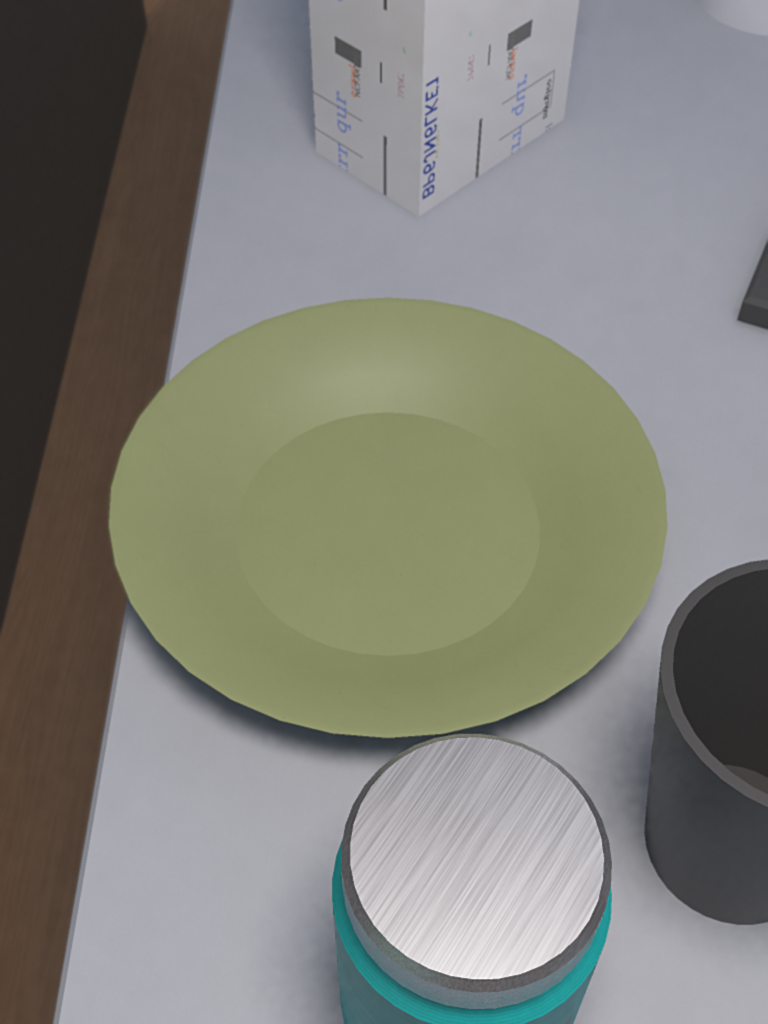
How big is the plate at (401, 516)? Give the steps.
True size ≈ 18.5 cm
Edge pixels: (110, 533), (665, 501)
Apparent size = sqrt((665 - 110)^2 + (533 - 501)^2) = 556 px
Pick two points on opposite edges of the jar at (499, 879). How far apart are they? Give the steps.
True size ≈ 6.3 cm
Edge pixels: (332, 879), (610, 879)
Apparent size = 610 - 332 = 278 px
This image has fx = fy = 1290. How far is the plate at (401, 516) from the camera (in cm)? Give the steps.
Depth = focal length * true size / apparent size = 1290 * 18.5 / 556 = 42.9 cm
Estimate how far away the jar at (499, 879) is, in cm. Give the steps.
Depth = focal length * true size / apparent size = 1290 * 6.3 / 278 = 29.2 cm
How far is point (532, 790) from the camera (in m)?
0.28
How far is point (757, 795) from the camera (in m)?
0.29
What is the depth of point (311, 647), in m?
0.42
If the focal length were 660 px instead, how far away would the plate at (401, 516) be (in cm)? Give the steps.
Depth = focal length * true size / apparent size = 660 * 18.5 / 556 = 22.0 cm
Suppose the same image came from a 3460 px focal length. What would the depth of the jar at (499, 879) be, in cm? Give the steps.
Depth = focal length * true size / apparent size = 3460 * 6.3 / 278 = 78.4 cm
